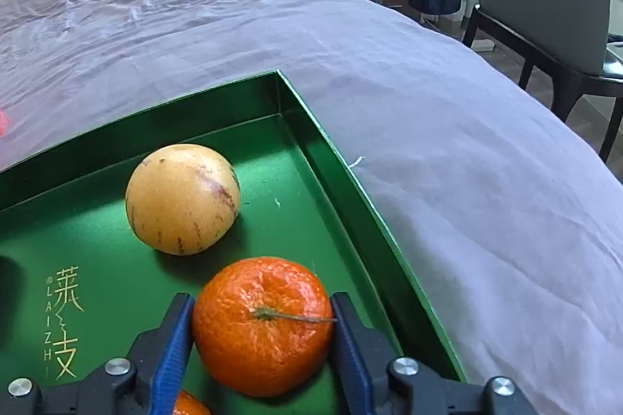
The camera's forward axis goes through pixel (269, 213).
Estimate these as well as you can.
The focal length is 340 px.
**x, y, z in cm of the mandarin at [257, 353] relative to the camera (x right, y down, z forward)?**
(-0.1, 4.2, 9.5)

